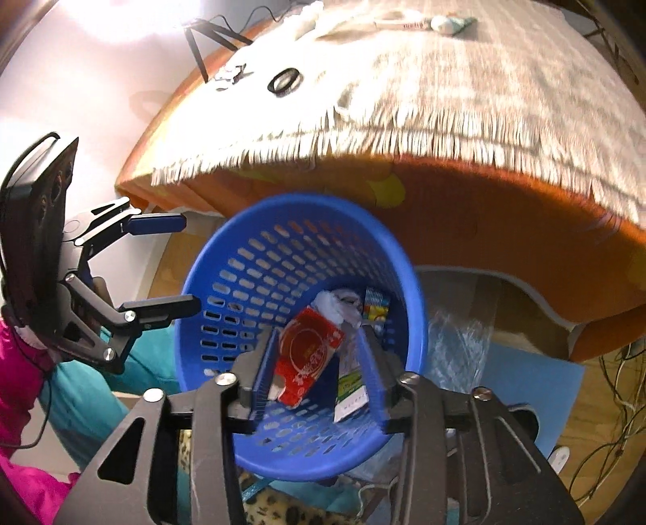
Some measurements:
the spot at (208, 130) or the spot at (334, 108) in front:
The spot at (334, 108)
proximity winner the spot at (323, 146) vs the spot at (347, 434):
The spot at (323, 146)
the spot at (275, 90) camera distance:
7.8 inches
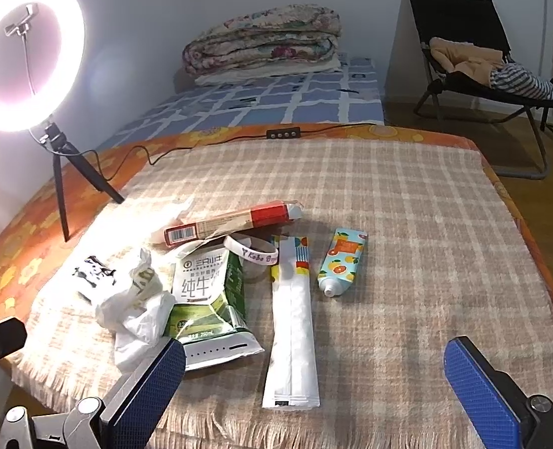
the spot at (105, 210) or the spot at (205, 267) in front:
The spot at (205, 267)
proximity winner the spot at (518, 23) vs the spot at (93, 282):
The spot at (93, 282)
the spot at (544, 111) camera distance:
48.8 inches
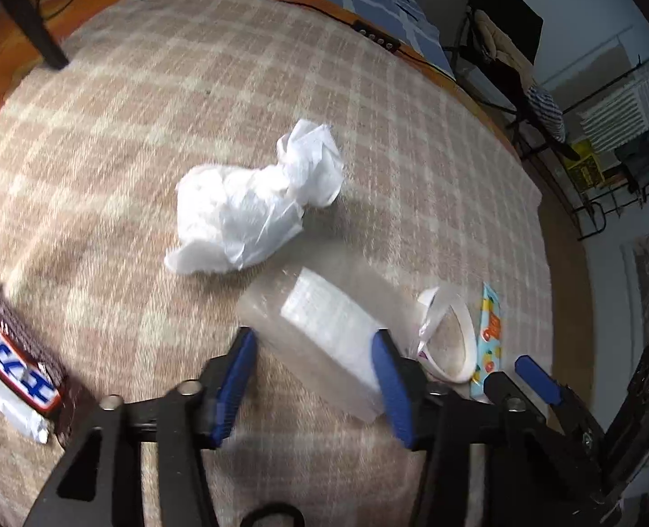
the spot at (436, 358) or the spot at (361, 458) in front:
The spot at (361, 458)
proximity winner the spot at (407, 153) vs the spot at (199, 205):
The spot at (199, 205)
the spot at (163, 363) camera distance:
4.0 inches
